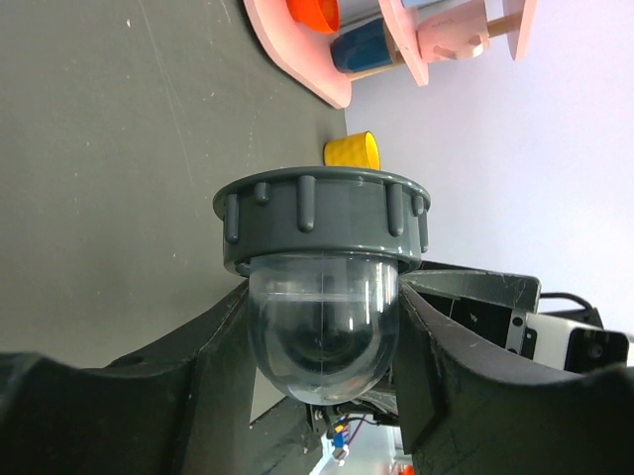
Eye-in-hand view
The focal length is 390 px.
Operator: Which is the far one, point <406, 46> or point <428, 418>?
Robot: point <406, 46>
Operator: Could you tell me how far apart point <423, 214> and point <428, 418> really are? (in mm) No need to be exact.
Robot: approx. 59 mm
Operator: Please tell me the depth of point <490, 121> as seen from the camera. (in mm) No need to be exact.
Robot: approx. 799 mm
Operator: distance from camera to point <256, 419>? (in mm) No need to be exact.
Robot: approx. 438 mm
Operator: Is point <423, 214> more distant from the camera than 250 mm?
Robot: no
